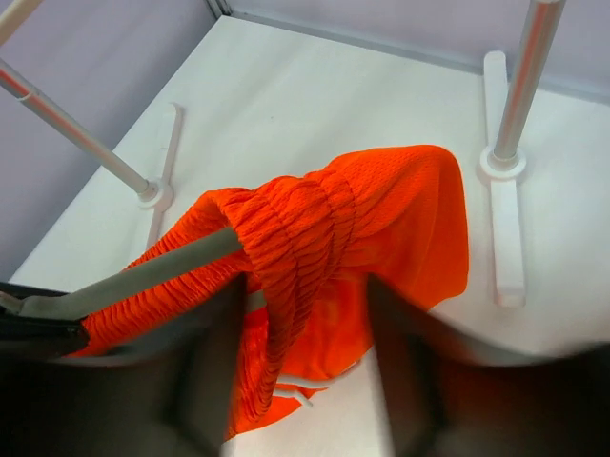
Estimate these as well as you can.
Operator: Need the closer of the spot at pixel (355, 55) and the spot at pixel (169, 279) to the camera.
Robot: The spot at pixel (169, 279), it seems.
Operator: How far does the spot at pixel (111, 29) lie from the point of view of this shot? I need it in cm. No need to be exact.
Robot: 64 cm.
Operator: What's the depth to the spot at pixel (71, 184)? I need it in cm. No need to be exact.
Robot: Roughly 69 cm from the viewpoint.
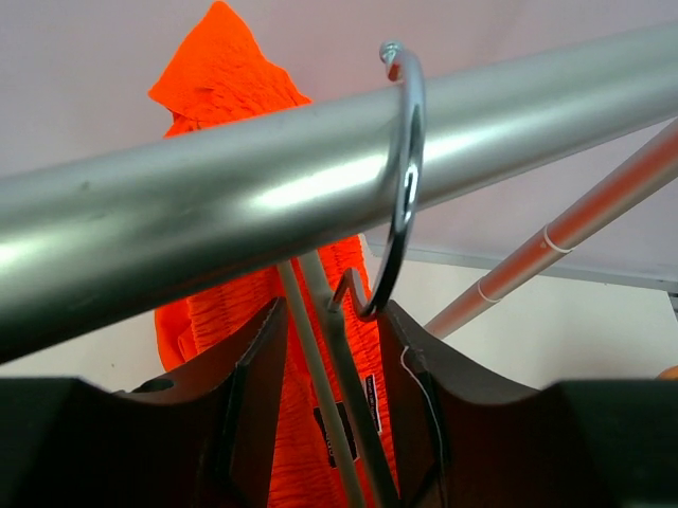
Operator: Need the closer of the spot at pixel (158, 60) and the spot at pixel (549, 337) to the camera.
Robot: The spot at pixel (158, 60), it seems.
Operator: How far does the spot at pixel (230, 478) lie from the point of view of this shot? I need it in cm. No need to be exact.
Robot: 7 cm.
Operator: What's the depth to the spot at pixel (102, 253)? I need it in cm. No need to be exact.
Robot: Roughly 7 cm from the viewpoint.
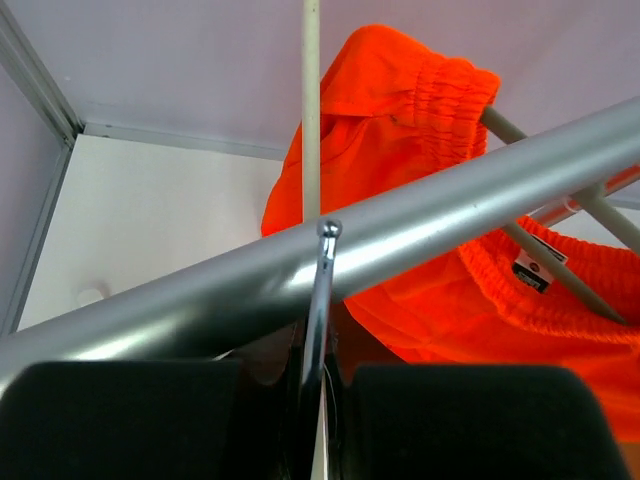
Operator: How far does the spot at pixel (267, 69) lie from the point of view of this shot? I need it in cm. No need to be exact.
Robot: 51 cm.
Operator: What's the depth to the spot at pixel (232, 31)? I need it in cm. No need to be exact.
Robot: Roughly 45 cm from the viewpoint.
